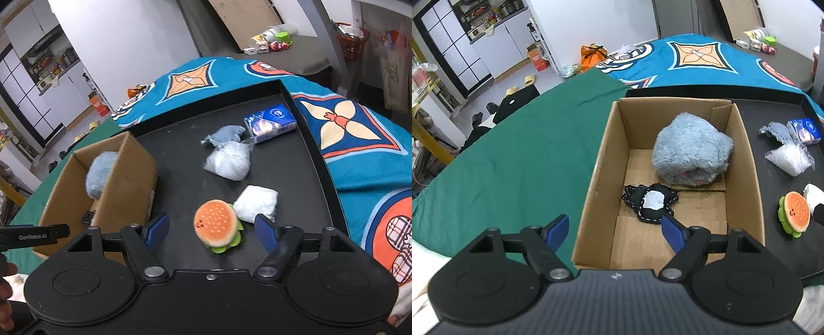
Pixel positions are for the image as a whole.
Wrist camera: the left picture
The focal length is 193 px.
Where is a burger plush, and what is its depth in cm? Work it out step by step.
Location: (217, 226)
Endpoints: (197, 236), (237, 216)
Apparent size = sqrt((237 - 197)^2 + (236 - 216)^2) = 45 px
Physical size ≈ 4.7 cm
Depth = focal length * physical size / apparent size = 193 * 4.7 / 45 = 20.2 cm
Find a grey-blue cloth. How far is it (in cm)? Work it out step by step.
Location: (224, 135)
Endpoints: (201, 142), (245, 130)
Apparent size = sqrt((245 - 201)^2 + (142 - 130)^2) = 46 px
Physical size ≈ 7.2 cm
Depth = focal length * physical size / apparent size = 193 * 7.2 / 46 = 30.2 cm
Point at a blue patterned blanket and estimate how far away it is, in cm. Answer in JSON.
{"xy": [347, 129], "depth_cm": 23.9}
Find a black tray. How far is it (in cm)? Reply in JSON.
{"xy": [296, 168], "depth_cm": 23.6}
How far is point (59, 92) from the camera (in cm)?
178.3
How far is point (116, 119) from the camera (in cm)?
55.1
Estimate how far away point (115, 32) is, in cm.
103.2
